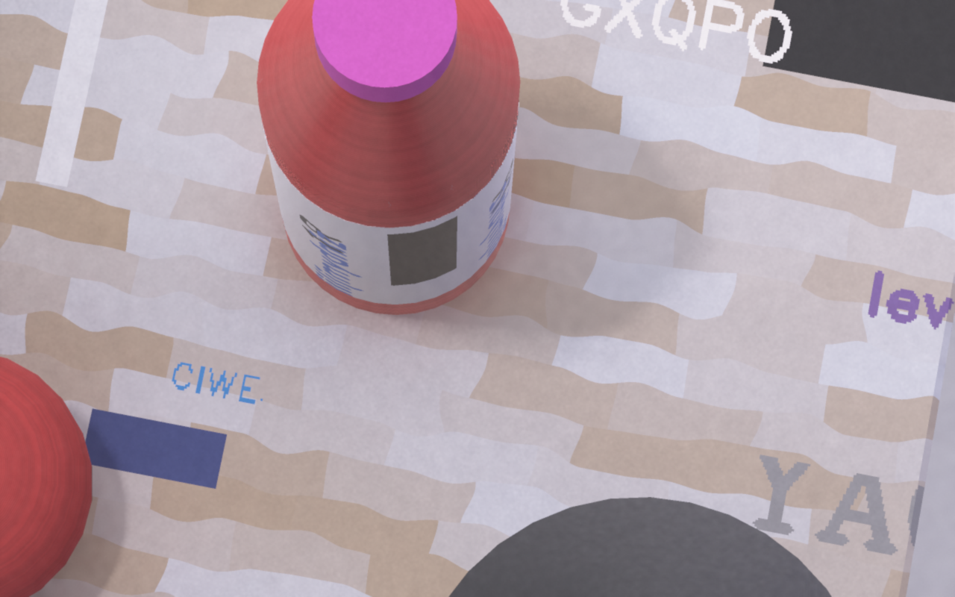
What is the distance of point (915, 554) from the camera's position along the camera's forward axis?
161.9 centimetres

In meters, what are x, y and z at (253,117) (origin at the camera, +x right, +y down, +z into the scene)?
(-0.058, -0.046, 0.947)

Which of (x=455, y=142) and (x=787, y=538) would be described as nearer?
(x=455, y=142)

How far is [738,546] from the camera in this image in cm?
68.2

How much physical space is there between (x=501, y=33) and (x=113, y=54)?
167mm

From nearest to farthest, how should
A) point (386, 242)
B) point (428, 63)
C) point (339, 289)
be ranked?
1. point (428, 63)
2. point (386, 242)
3. point (339, 289)

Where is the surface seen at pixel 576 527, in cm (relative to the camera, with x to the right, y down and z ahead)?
(1.8, 4.3, 68.5)

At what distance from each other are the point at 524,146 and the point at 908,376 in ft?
0.375

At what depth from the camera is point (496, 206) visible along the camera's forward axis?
873mm

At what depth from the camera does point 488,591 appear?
680 millimetres

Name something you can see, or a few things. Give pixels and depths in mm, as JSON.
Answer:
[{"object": "bottle", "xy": [391, 144], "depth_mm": 793}]

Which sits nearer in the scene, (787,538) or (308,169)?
(308,169)

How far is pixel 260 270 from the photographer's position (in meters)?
0.939

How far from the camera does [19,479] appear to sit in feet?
2.863

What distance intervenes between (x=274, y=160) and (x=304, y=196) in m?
0.012

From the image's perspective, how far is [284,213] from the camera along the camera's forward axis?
894mm

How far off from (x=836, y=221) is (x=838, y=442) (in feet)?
0.188

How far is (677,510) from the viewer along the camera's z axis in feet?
2.265
